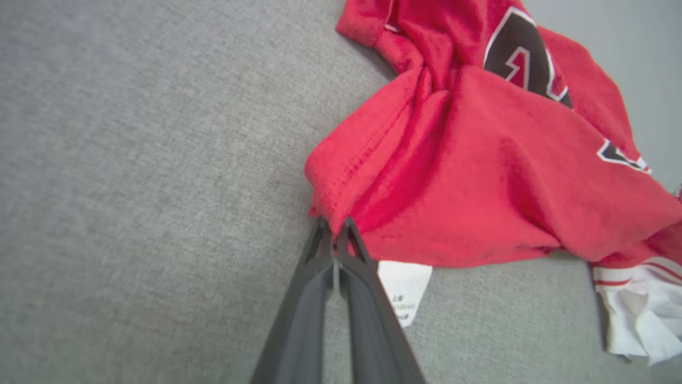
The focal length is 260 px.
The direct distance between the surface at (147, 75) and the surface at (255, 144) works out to 5.2 cm.
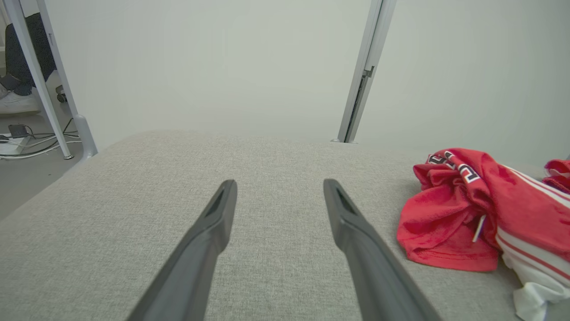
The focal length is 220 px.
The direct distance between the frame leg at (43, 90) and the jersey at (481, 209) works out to 139.4 cm.
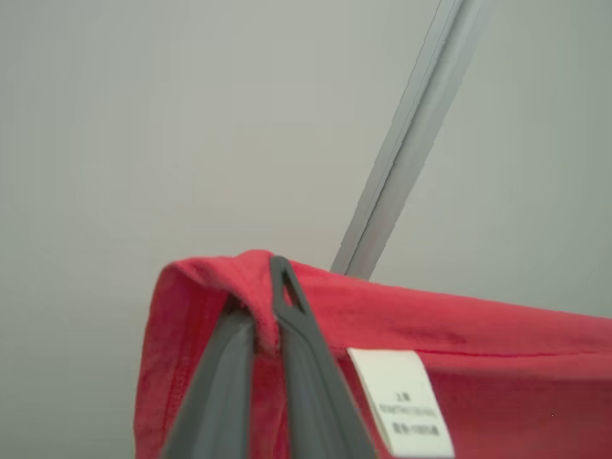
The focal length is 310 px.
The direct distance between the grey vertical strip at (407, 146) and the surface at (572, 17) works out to 26.3 cm.
